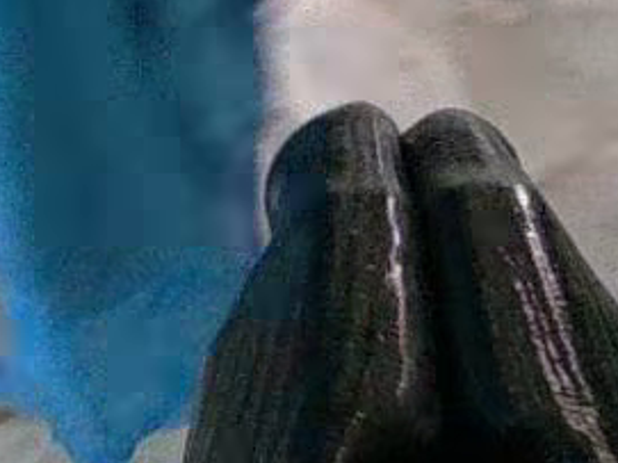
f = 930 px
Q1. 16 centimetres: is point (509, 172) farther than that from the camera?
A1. no

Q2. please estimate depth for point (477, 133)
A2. Point (477, 133) appears at a camera distance of 8.6 centimetres.

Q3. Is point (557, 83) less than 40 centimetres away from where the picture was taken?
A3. no

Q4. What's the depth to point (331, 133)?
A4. The distance from the camera to point (331, 133) is 8.7 centimetres.

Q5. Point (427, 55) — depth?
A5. Along the camera's viewing axis, point (427, 55) is 80.7 centimetres out.

